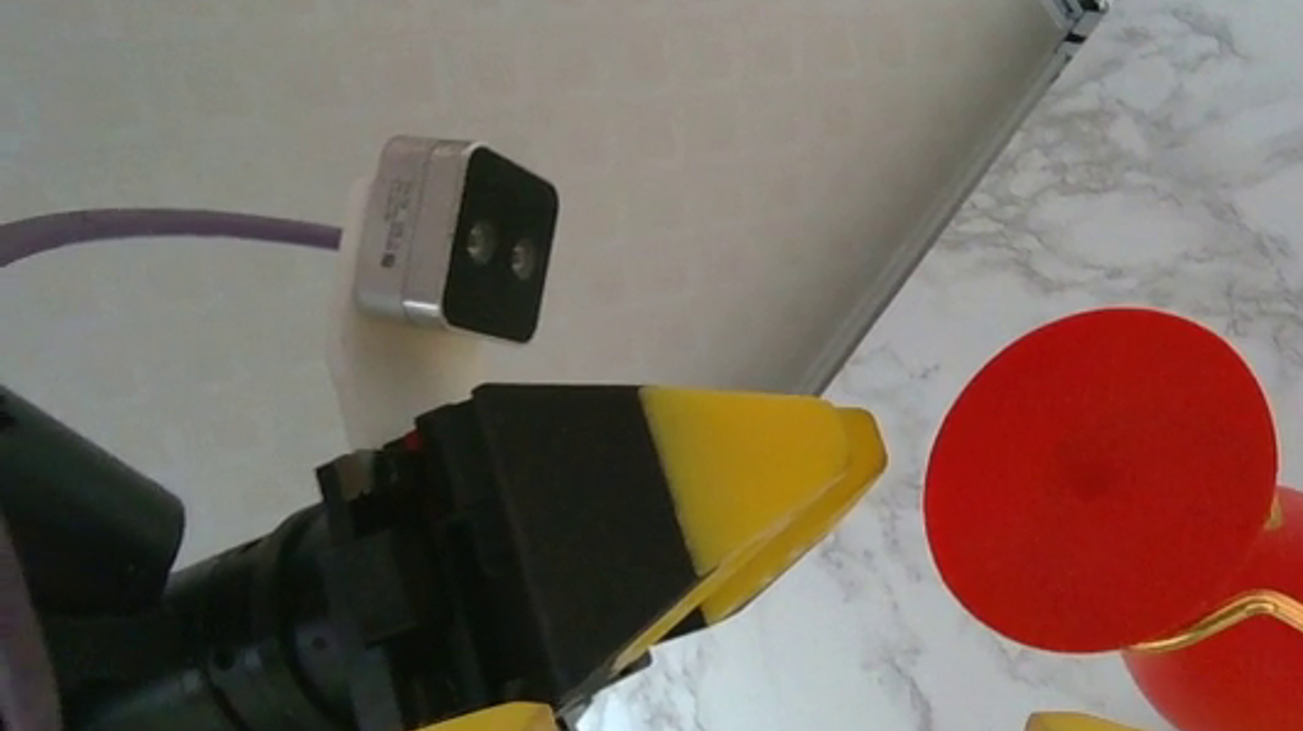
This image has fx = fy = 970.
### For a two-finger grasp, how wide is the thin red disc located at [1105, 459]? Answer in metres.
around 0.073 meters

